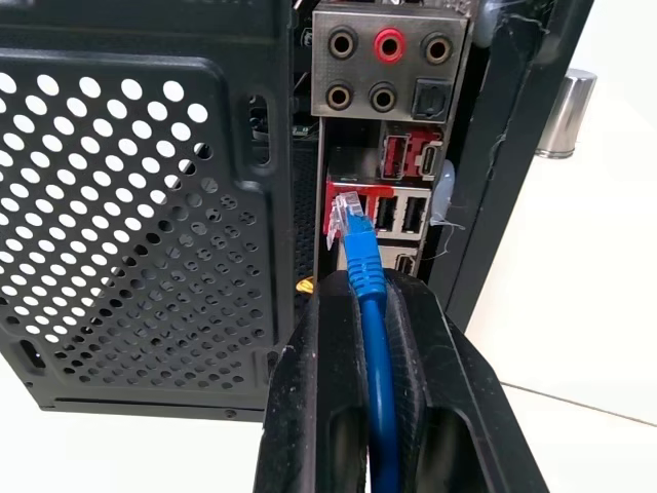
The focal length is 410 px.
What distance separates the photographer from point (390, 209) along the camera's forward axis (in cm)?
13.2

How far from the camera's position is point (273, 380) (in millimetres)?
63

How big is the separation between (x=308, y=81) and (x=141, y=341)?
0.126 meters

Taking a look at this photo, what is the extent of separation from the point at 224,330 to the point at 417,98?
0.376 ft

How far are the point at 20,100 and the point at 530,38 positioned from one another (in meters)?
0.134

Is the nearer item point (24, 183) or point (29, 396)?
point (24, 183)

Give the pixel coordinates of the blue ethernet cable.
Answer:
(361, 269)

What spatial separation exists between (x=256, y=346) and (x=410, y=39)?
129 millimetres

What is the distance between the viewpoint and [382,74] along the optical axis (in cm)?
10.8

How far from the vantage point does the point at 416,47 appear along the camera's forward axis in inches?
4.09

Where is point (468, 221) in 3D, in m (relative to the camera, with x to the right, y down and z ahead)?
(0.048, -0.008, 0.133)

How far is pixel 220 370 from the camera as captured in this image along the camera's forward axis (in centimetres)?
18.3

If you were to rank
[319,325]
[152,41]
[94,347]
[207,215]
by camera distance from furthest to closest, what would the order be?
1. [94,347]
2. [207,215]
3. [152,41]
4. [319,325]

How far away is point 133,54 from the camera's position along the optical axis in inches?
3.96

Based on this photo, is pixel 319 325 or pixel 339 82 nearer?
pixel 319 325

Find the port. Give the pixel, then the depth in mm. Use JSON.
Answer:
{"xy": [336, 197], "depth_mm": 127}

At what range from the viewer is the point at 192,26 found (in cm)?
9.7

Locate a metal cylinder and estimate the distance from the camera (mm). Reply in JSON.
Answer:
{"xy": [564, 114], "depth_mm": 390}

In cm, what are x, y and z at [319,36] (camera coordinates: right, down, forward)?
(-0.1, -5.2, 10.0)

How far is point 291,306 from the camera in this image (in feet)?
0.520
